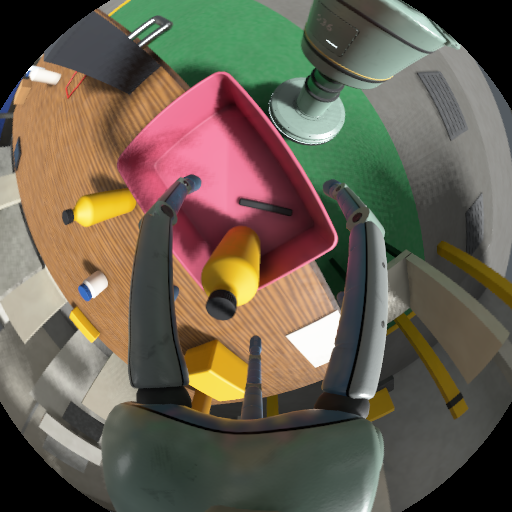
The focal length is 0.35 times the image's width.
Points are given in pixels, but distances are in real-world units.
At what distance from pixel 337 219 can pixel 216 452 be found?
53.45 inches

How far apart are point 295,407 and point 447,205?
4075 mm

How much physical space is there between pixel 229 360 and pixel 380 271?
729mm

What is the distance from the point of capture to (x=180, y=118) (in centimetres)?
28.4

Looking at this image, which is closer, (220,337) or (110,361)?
(220,337)

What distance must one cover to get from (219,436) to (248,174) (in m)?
0.461

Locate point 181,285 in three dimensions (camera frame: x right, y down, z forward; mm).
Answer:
(-252, 100, 560)

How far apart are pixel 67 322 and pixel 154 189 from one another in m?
4.581

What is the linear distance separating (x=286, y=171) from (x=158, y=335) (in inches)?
16.72

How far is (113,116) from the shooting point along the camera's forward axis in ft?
1.072

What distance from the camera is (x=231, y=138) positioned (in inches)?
14.87

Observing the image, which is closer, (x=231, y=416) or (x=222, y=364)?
(x=222, y=364)

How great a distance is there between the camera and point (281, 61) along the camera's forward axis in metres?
0.723

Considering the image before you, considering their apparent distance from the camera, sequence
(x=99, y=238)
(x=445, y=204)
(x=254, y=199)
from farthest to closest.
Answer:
(x=445, y=204)
(x=99, y=238)
(x=254, y=199)

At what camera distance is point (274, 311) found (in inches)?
23.07

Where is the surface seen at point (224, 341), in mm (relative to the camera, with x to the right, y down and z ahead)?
(-129, 349, 660)

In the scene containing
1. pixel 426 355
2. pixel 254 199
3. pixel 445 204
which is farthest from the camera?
pixel 445 204

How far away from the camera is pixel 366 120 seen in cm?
87.0

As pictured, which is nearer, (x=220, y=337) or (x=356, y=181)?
(x=220, y=337)

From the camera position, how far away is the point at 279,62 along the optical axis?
728 millimetres

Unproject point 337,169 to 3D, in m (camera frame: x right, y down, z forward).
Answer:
(0.571, -0.606, 1.052)

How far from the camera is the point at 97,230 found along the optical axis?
1.608 ft

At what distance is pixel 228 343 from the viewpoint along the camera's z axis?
66.4 cm
